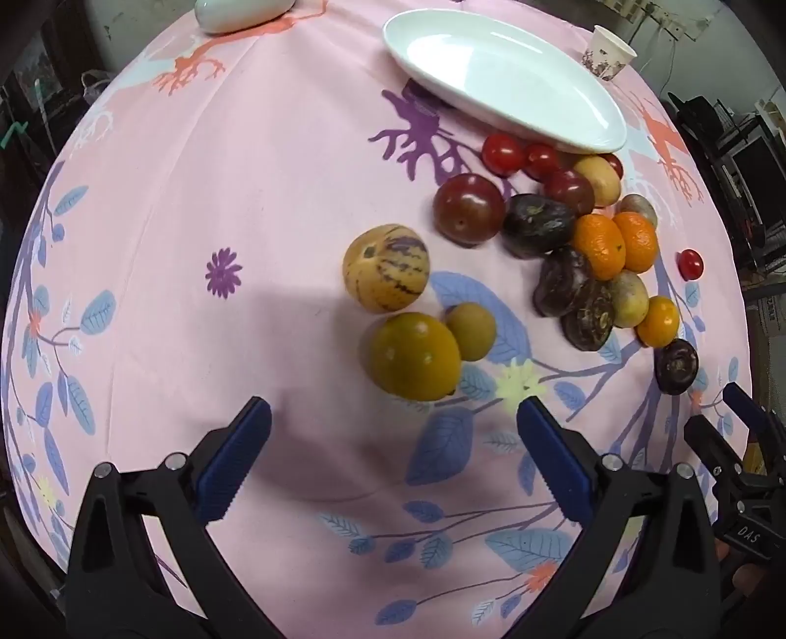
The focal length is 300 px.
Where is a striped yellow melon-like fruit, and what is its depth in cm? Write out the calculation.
Pixel: (386, 262)
Edge pixels: (343, 274), (429, 262)
Apparent span = sqrt((429 - 343)^2 + (274 - 262)^2) = 87 px
Actual span ≈ 4.0 cm
Depth = focal length * actual span / apparent span = 300 * 4.0 / 87 = 13.8 cm
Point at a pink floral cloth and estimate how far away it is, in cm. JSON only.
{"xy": [178, 285], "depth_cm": 14.3}
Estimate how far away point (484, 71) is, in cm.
21.7
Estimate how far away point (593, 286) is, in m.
0.141
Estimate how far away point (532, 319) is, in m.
0.166
